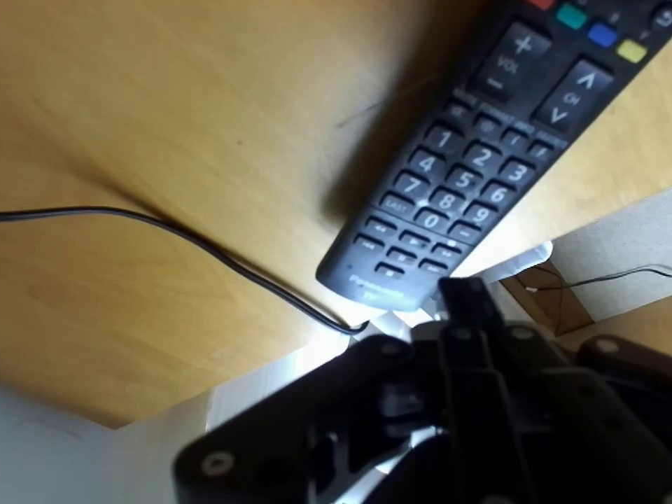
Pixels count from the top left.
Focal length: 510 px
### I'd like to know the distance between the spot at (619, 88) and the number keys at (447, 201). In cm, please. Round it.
They're about 6 centimetres apart.

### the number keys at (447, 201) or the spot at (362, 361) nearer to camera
The spot at (362, 361) is nearer the lens.

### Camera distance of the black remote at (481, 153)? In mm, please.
166 millimetres from the camera.

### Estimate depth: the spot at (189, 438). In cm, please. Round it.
The depth is 40 centimetres.

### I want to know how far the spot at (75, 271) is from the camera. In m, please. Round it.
Somewhere near 0.26 metres.

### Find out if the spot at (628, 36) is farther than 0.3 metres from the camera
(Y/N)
N

